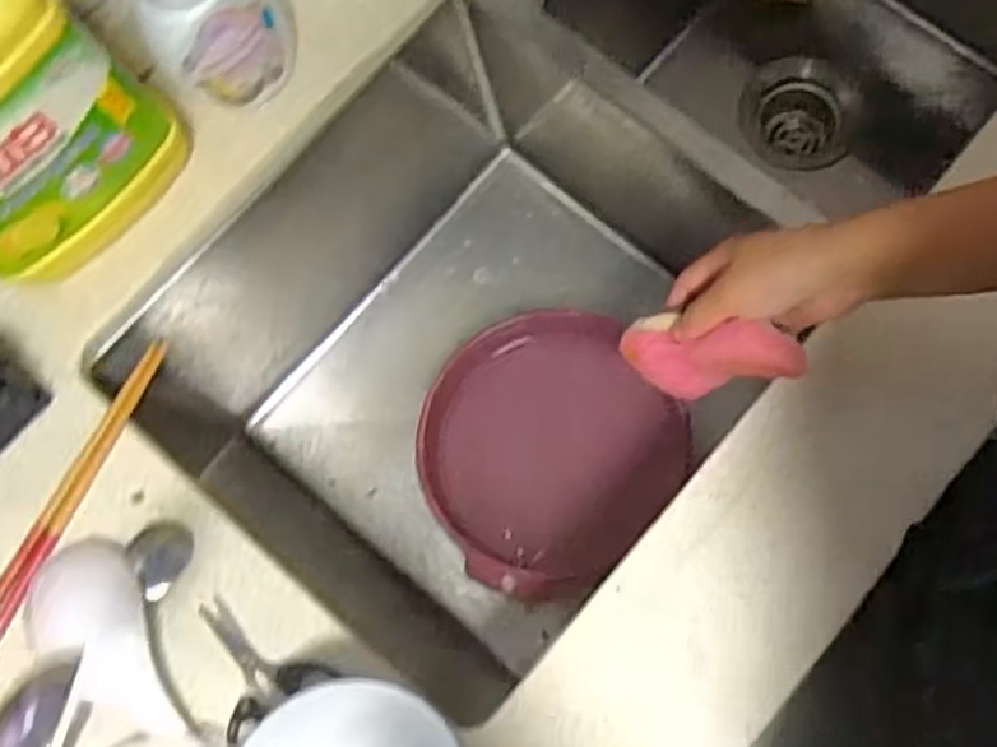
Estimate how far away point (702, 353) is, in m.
0.539
